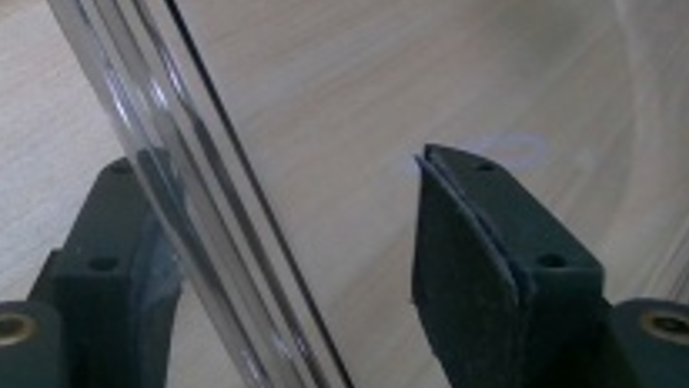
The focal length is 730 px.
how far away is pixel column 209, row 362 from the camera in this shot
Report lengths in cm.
12.4 centimeters

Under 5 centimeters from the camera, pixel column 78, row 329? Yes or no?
no

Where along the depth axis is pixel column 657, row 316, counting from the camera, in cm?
7.7 centimeters

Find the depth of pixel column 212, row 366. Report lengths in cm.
12.6 centimeters

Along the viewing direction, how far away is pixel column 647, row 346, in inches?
2.8 inches

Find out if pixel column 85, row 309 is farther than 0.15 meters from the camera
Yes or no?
no

